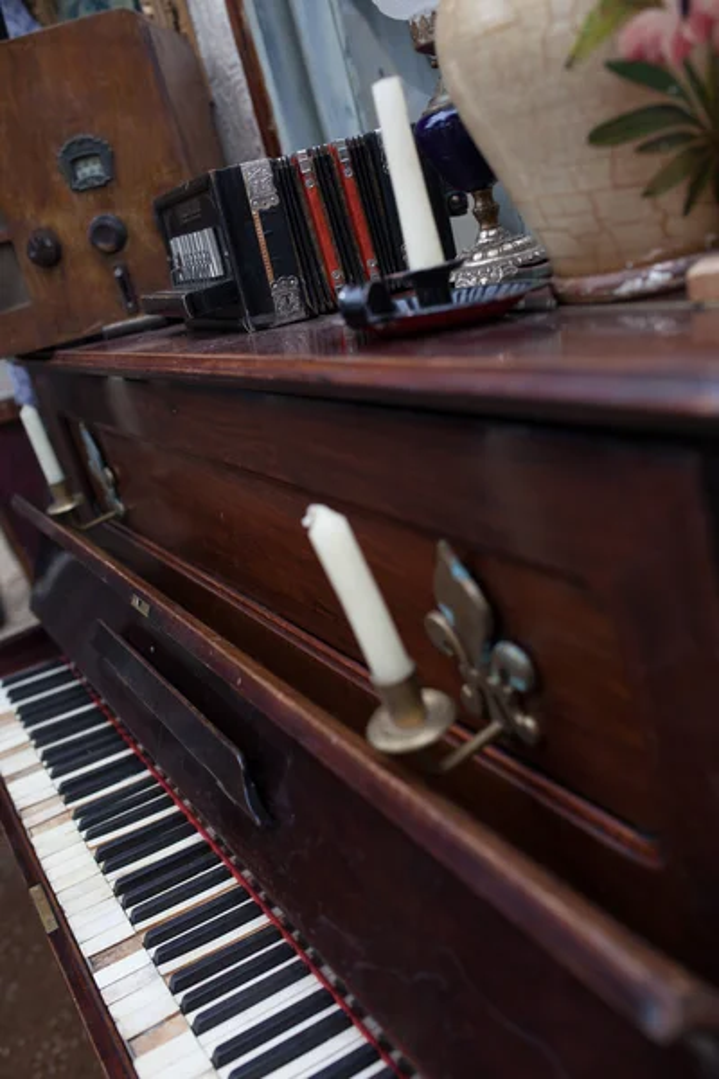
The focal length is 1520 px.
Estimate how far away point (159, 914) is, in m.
1.77
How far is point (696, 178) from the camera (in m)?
1.21
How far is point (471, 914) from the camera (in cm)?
127.0
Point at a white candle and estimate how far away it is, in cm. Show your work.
Location: (407, 175)
Edge pixels: (385, 80), (426, 265)
Size in the image = √((426 − 385)² + (265 − 80)²) = 189 px
True size ≈ 15.8 cm
Distance from the camera = focal length × true size / size in the image = 1520 × 15.8 / 189 = 127.1 cm
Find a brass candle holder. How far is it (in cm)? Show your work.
Location: (479, 678)
Edge pixels: (435, 770), (480, 588)
Size in the image = √((480 − 435)² + (770 − 588)²) = 187 px
True size ≈ 14.7 cm
Distance from the camera = focal length × true size / size in the image = 1520 × 14.7 / 187 = 119.5 cm
